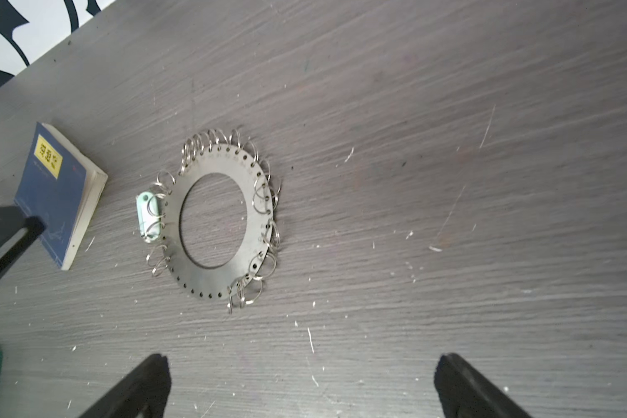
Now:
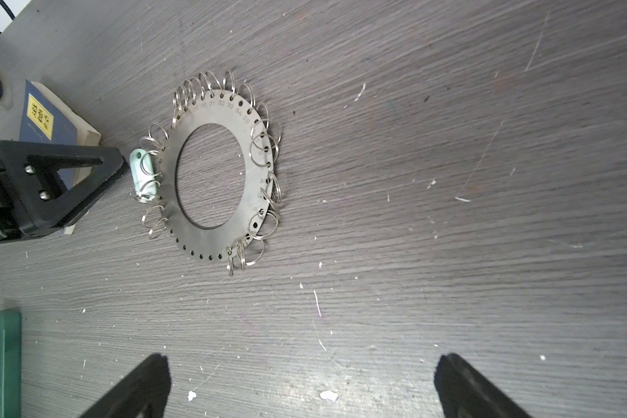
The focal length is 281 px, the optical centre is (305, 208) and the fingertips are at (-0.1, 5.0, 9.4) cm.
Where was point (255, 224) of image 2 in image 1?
[254, 265]
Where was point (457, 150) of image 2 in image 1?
[429, 207]
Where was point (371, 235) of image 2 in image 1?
[359, 278]
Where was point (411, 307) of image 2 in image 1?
[394, 344]
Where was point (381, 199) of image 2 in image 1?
[367, 246]
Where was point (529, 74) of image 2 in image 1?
[483, 150]
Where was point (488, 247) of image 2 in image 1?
[457, 291]
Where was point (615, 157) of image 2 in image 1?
[550, 220]
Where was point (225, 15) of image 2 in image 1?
[233, 81]
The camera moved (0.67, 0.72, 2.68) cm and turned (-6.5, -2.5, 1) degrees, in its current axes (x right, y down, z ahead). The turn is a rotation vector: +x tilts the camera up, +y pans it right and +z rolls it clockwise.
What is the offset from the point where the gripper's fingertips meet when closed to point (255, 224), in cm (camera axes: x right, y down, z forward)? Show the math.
Same point in image 1: (254, 265)
Lens distortion: small
Without the rotation = (254, 265) rotated by (6.5, 2.5, -1) degrees = (268, 233)
Disparity in x = 268 - 255 = 13 px
Pixels from centre = 268 - 305 = -37 px
Depth = (focal length × move right - pixels from centre × move ahead) / disparity = (281 × 0.67 - (-37) × 2.68) / 13 = (188.27 - (-99.16)) / 13 = 287.43 / 13 = 22.1 cm
Right of the camera = (x - centre x) × depth / focal length = (255 - 305) × 22.1 / 281 = -3.9 cm
Down from the camera = (y - centre y) × depth / focal length = (224 - 208) × 22.1 / 281 = 1.3 cm
From the fingertips = (right, down, depth) - fingertips = (-3.9, 1.3, 22.1) - (-0.1, 5.0, 9.4) = (-3.8, -3.7, 12.7) cm
If I closed now, would that point be between the fingertips? no
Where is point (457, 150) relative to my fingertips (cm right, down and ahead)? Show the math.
Same point in image 1: (429, 207)
Lens distortion: small, but non-square pixels can throw off triangulation
Depth by eye ≈ 15.7 cm
Right of the camera ≈ 8.6 cm
Down from the camera ≈ -3.1 cm
From the fingertips = (right, down, depth) - fingertips = (8.6, -3.1, 15.7) - (-0.1, 5.0, 9.4) = (8.7, -8.1, 6.3) cm
If I closed now, would that point be between the fingertips? no
